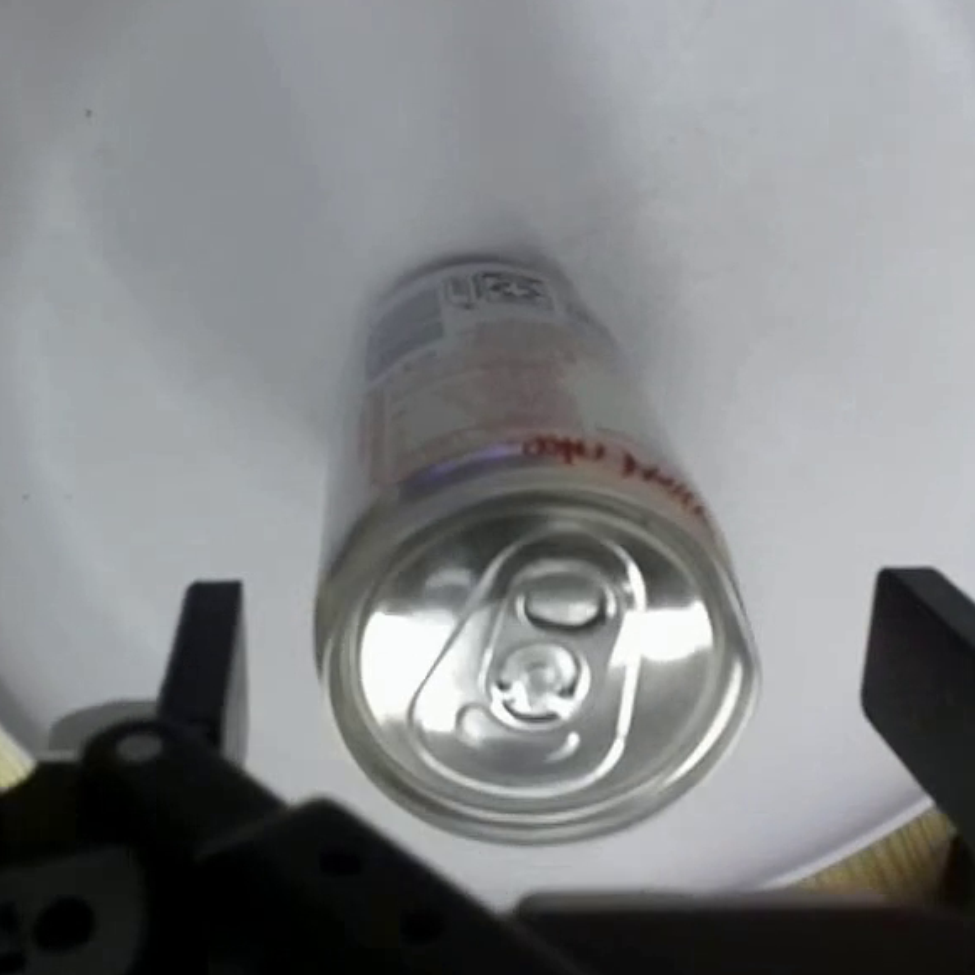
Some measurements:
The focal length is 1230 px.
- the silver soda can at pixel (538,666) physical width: 5 centimetres.
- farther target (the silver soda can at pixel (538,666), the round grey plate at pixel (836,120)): The round grey plate.
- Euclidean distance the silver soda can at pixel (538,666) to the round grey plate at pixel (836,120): 13 centimetres.
